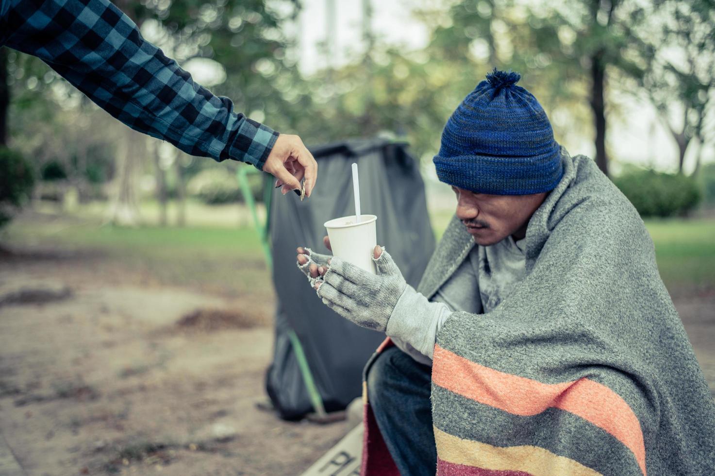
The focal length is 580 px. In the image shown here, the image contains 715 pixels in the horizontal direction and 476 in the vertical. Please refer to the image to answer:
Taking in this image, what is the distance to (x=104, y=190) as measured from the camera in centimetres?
4497

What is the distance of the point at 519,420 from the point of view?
4.24 ft

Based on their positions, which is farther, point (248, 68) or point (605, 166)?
point (605, 166)

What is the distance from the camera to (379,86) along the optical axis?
34.2 feet

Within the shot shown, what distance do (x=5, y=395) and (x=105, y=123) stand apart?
2314cm

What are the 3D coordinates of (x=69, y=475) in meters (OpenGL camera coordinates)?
(-1.17, -0.97, -2.37)

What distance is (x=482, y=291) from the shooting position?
1814mm

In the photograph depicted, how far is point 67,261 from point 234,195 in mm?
21505

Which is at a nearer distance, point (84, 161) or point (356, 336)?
point (356, 336)

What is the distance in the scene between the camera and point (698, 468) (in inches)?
57.3

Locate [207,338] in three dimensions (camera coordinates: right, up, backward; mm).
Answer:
(-1182, -790, -4602)

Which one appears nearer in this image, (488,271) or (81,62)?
(81,62)

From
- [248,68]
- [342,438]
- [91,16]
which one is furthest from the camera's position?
[248,68]

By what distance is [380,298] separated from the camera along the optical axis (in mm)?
1385

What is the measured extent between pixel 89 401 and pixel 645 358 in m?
2.90

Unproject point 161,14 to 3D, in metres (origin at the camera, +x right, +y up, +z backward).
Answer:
(-2.23, 2.54, -6.63)

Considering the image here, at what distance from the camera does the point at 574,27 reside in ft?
24.9

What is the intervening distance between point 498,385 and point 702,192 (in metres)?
22.3

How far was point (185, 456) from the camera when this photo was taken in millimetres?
2570

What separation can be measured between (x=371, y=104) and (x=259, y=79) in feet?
5.17

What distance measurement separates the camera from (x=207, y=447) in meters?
2.68

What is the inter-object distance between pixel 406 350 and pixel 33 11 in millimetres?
1295

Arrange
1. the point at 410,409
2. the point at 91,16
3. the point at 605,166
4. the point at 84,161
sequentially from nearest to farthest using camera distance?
the point at 91,16
the point at 410,409
the point at 605,166
the point at 84,161
